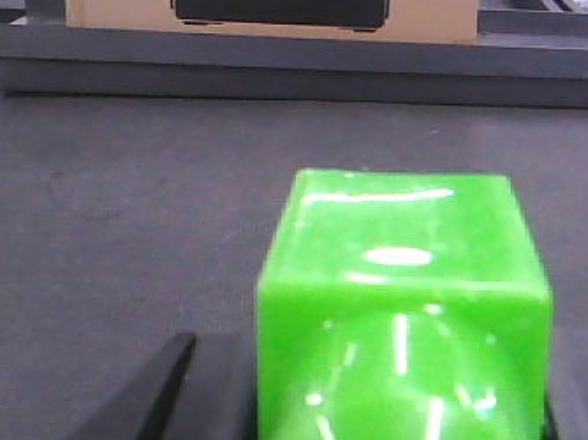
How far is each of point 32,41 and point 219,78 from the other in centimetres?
18.9

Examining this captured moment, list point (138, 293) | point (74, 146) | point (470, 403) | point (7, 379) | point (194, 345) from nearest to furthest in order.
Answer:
point (470, 403), point (194, 345), point (7, 379), point (138, 293), point (74, 146)

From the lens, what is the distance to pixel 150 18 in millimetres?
922

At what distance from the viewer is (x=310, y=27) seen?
938 mm

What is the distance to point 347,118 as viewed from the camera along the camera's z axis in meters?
0.93

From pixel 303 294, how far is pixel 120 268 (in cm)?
60.5

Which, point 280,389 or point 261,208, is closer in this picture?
point 280,389

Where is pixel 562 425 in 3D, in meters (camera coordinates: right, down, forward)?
(0.027, 0.021, 0.088)

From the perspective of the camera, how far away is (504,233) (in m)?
0.10

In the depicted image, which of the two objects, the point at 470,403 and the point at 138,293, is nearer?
the point at 470,403

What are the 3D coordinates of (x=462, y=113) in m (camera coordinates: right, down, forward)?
(0.187, -0.118, 0.954)

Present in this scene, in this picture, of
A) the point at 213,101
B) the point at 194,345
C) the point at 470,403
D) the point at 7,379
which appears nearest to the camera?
the point at 470,403

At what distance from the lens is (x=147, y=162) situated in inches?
32.55

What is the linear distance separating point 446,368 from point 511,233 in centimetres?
2.3

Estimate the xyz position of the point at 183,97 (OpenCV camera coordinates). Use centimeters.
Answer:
(-11.9, -13.3, 95.2)

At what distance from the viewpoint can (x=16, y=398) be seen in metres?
0.56

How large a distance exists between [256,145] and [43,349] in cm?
33.4

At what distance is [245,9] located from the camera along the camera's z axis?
36.41 inches

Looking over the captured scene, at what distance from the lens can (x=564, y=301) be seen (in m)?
0.65

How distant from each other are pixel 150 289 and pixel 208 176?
176mm

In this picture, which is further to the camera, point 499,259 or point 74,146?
point 74,146

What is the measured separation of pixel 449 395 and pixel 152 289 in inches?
23.17

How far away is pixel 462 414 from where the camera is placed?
8.0 cm
